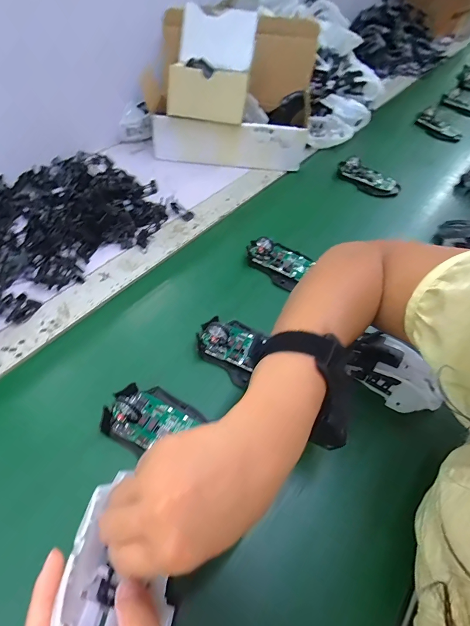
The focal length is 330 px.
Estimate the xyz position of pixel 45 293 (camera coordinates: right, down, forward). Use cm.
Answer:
(-23.3, -2.3, 38.6)

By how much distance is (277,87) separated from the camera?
0.64 metres

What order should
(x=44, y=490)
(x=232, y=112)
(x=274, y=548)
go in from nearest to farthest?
1. (x=274, y=548)
2. (x=44, y=490)
3. (x=232, y=112)

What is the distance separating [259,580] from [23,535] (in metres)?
0.23

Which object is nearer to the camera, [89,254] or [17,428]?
[17,428]

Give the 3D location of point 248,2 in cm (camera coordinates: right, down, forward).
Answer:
(1.6, -52.7, 61.3)

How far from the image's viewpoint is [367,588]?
262 mm

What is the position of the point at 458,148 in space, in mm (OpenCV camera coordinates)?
(505, -372, 846)

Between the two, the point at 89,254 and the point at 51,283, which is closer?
the point at 51,283

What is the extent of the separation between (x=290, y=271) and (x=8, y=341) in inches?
13.84

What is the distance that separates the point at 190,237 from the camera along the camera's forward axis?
1.601 ft

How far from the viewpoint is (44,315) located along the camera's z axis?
0.37 m

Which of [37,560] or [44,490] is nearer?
[37,560]

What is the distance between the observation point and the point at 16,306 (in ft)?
1.20

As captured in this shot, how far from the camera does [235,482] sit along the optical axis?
0.577ft

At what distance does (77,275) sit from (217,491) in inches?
13.41

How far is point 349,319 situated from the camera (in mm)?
298

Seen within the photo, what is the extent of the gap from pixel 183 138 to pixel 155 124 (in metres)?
0.05

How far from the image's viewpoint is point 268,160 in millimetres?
633

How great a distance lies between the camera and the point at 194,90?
1.776 ft

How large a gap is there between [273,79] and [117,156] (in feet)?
1.03

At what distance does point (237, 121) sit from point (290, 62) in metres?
0.16

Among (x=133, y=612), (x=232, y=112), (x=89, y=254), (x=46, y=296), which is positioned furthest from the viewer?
(x=232, y=112)
